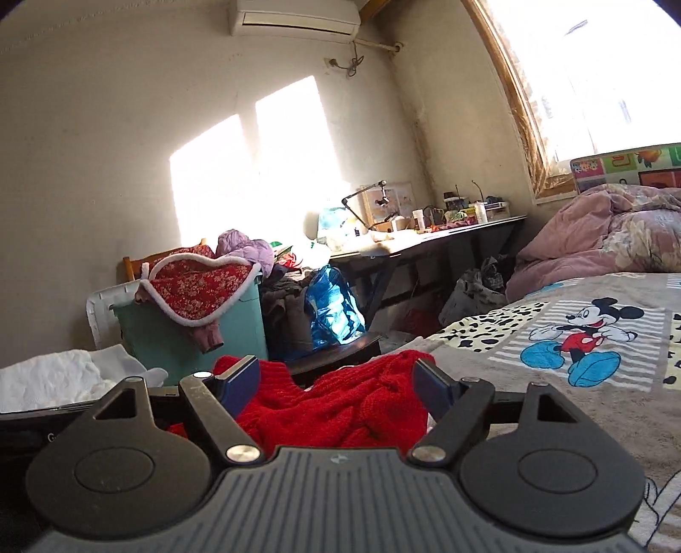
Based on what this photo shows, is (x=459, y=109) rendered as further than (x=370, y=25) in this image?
No

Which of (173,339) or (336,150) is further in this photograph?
(336,150)

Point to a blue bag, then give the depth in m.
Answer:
[332,315], 1.081 m

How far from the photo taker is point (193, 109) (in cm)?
129.1

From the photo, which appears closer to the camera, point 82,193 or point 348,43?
point 82,193

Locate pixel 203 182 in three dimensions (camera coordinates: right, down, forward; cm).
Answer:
(-62.1, -49.1, 133.5)

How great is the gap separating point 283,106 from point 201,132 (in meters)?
0.47

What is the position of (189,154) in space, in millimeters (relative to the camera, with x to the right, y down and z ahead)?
(-696, -631, 1299)

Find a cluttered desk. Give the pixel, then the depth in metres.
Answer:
[426,243], 1.085 metres

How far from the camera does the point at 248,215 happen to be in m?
1.44

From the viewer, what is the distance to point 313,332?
103.1cm

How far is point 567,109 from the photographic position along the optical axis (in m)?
1.00

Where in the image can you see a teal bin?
(179, 332)

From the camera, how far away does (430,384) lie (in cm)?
10.6

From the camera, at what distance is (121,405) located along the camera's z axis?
0.230 feet

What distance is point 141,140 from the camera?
1.18m

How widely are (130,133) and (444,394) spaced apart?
166.0 centimetres

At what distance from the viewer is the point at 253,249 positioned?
101.5 centimetres

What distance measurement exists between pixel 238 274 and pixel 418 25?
1.98 metres

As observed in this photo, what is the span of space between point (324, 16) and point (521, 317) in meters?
1.97

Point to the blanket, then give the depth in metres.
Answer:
(588,332), 0.440 metres
